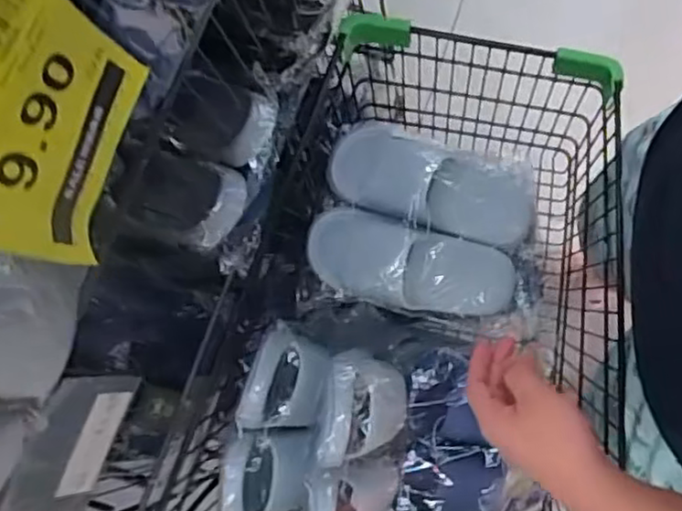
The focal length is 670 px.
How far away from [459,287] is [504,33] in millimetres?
1539

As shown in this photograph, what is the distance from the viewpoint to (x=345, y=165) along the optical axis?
0.87 m

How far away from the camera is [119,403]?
0.62 meters

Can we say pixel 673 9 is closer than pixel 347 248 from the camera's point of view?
No

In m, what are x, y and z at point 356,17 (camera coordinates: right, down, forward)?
(0.023, -0.284, 0.806)

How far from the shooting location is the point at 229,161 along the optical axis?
2.596 ft

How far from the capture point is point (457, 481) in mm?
815

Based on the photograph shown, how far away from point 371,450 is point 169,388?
277 mm

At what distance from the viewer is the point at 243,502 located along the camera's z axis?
2.560 feet

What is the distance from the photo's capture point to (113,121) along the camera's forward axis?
473 millimetres

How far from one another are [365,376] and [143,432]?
11.99 inches

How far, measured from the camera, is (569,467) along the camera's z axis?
43.7 centimetres

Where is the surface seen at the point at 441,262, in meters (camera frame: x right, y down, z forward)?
(0.128, 0.009, 0.823)

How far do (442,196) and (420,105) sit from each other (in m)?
0.21

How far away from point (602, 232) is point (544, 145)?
266mm

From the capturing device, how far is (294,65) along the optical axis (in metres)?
0.80

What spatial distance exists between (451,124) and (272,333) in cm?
42.7

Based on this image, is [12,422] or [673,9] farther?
[673,9]

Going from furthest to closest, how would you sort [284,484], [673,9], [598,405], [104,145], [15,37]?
[673,9] > [284,484] > [598,405] > [104,145] > [15,37]

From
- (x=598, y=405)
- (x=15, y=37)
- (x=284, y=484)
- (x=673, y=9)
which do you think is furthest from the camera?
(x=673, y=9)

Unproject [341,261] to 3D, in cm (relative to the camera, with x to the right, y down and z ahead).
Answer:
(0.6, 0.8, 85.7)

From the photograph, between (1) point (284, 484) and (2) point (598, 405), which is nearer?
(2) point (598, 405)

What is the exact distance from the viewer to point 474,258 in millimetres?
844
